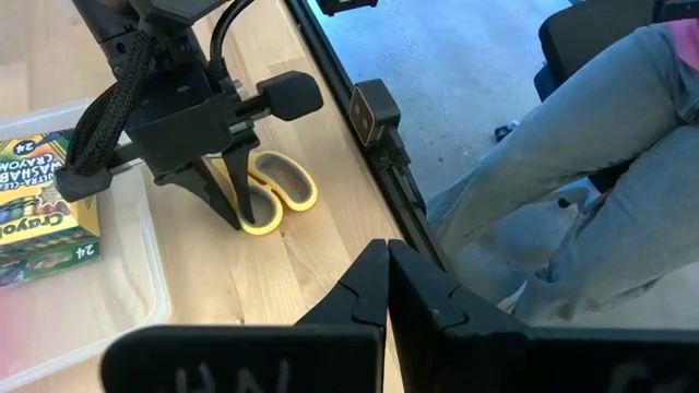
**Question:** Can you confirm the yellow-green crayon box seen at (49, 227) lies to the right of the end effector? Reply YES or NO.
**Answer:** NO

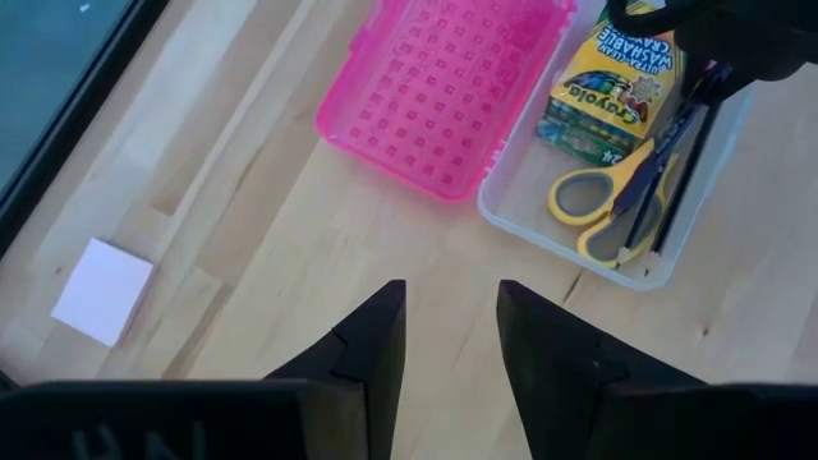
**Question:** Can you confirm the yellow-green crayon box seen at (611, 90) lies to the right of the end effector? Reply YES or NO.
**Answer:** YES

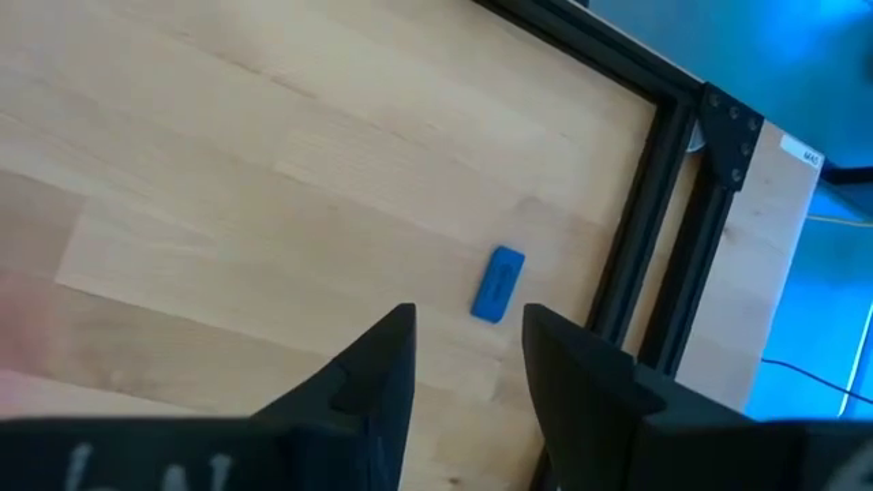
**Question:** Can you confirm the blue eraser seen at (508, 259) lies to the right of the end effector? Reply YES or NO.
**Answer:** YES

